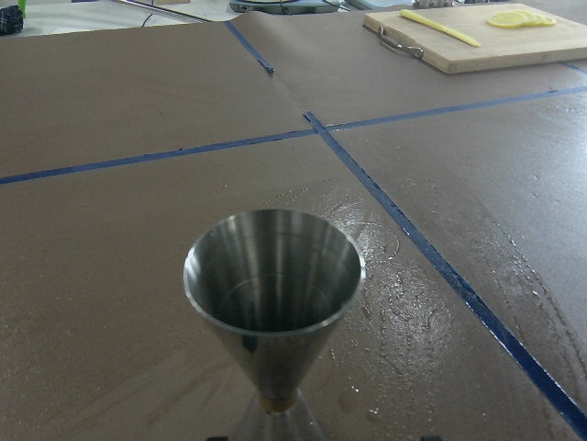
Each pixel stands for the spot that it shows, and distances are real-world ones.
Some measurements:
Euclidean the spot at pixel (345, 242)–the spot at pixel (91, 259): 21.6 centimetres.
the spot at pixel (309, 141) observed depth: 39.8 centimetres.
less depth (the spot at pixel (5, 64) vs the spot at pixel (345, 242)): The spot at pixel (345, 242).
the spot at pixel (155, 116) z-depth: 43.3 centimetres.
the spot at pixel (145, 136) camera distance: 40.1 centimetres.
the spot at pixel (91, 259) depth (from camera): 27.5 centimetres.
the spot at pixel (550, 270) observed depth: 27.6 centimetres.
